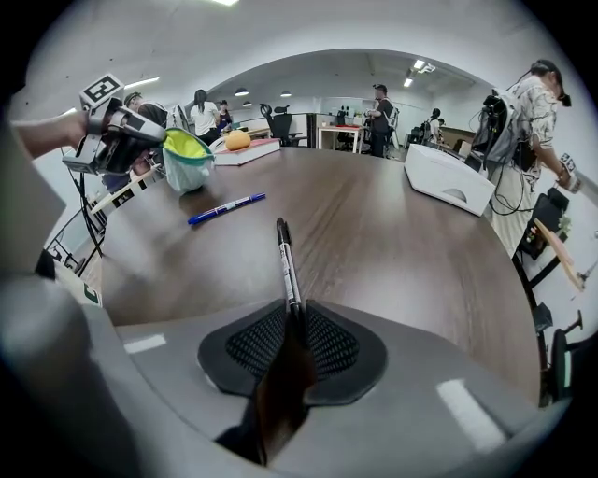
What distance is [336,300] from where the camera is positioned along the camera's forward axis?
0.357ft

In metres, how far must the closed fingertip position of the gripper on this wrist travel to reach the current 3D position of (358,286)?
0.063

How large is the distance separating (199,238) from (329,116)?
3.691 m

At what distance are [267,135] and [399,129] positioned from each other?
15.668 ft

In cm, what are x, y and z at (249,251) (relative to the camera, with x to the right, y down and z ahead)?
(-5.3, 2.0, 15.4)

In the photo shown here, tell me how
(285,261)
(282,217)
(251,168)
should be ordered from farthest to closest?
1. (251,168)
2. (282,217)
3. (285,261)

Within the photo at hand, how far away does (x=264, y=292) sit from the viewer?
117 millimetres

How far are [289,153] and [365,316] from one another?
1.914ft

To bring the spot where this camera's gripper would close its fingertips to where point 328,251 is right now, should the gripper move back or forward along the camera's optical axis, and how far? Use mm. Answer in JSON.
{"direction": "forward", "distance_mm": 42}

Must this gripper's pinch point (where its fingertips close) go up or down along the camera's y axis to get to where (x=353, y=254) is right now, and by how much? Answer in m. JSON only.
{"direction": "up", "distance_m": 0.031}

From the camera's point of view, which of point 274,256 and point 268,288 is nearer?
point 268,288

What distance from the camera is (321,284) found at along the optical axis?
12.1cm

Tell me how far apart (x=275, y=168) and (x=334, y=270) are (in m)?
0.339

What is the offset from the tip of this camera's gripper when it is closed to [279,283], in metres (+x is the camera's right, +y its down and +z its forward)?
(-0.009, -0.008, 0.017)

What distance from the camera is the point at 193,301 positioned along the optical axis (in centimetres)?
10.8

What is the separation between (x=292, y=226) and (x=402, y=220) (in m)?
0.162

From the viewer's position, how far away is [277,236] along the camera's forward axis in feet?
0.544

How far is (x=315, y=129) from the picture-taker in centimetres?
230.3

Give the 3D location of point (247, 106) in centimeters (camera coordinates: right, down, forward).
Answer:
(-181.9, -461.6, 393.2)

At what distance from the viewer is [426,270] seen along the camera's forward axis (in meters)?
0.119

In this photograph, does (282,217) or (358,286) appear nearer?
(358,286)

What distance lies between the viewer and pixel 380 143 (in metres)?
2.367

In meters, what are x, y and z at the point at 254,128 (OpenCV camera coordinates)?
(-0.935, -2.316, 2.608)

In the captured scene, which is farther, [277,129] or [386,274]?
[277,129]

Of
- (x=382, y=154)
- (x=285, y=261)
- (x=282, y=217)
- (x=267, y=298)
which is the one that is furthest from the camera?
(x=382, y=154)

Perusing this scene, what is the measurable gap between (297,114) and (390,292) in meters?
3.043

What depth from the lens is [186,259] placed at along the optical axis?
0.481 feet
